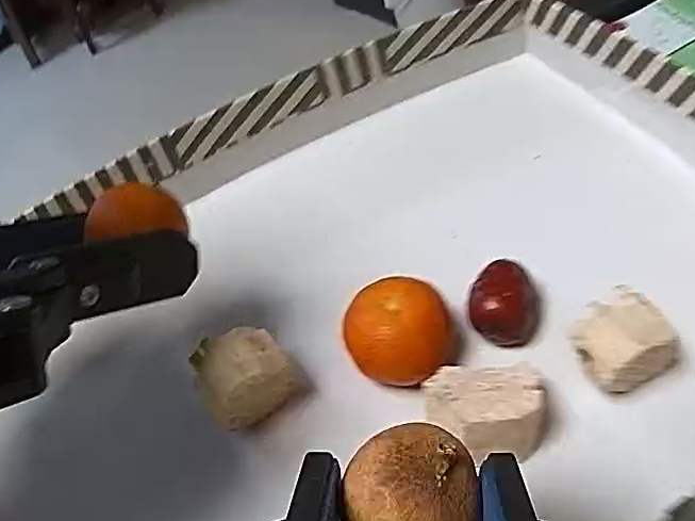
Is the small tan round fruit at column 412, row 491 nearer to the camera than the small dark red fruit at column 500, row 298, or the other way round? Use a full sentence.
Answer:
Depth-wise, of the small dark red fruit at column 500, row 298 and the small tan round fruit at column 412, row 491, the nearer is the small tan round fruit.
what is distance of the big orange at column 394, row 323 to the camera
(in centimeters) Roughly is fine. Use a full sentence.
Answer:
The estimated depth of the big orange at column 394, row 323 from the camera is 18 centimeters.
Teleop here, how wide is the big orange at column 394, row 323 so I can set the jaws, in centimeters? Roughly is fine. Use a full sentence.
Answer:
The estimated width of the big orange at column 394, row 323 is 3 centimeters.
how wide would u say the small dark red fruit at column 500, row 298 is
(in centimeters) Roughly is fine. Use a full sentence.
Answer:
From the image, the width of the small dark red fruit at column 500, row 298 is estimated at 2 centimeters.
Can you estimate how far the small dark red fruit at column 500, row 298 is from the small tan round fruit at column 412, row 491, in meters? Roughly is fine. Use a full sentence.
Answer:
A string stretched from the small tan round fruit at column 412, row 491 to the small dark red fruit at column 500, row 298 would measure 0.10 meters.
